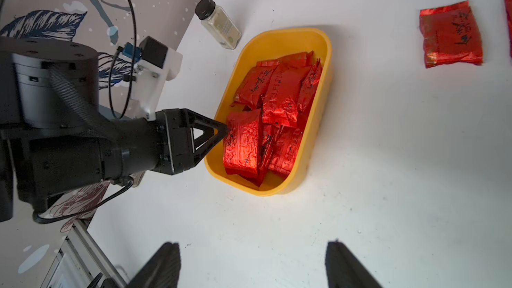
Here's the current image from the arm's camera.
Query: Is the shallow yellow-orange plastic storage box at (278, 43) inside 0.49 metres of the manipulator's finger tips? True or false?
Result: true
